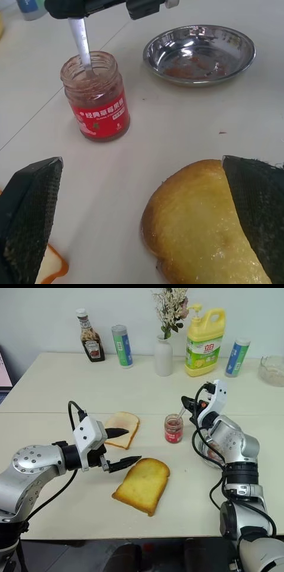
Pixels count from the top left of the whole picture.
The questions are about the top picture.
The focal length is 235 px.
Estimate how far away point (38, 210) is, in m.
0.074
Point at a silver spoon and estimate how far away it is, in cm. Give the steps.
Pixel: (81, 47)
Opposite edges: (75, 18), (90, 76)
Size in the image = √((90 - 75)² + (76 - 18)²) = 60 px
True size ≈ 5.2 cm
Depth = focal length × true size / size in the image = 235 × 5.2 / 60 = 20.4 cm
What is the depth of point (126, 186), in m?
0.214
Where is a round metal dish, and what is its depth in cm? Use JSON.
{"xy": [200, 50], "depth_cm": 33.2}
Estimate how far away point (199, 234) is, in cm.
15.9
